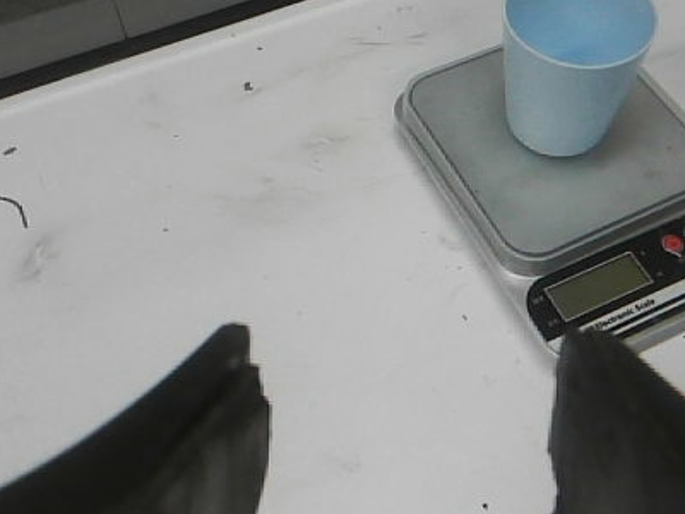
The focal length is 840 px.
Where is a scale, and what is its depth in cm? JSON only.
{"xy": [625, 239], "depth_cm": 44.8}
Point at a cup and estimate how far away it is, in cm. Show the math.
Position in the image: (579, 24)
Endpoints: (504, 60), (641, 60)
Size in pixels = 641 - 504 = 137 px
True size: about 6.7 cm
Depth = focal length * true size / size in pixels = 840 * 6.7 / 137 = 41.1 cm
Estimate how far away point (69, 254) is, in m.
0.47
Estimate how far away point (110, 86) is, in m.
0.54
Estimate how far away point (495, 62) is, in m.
0.51
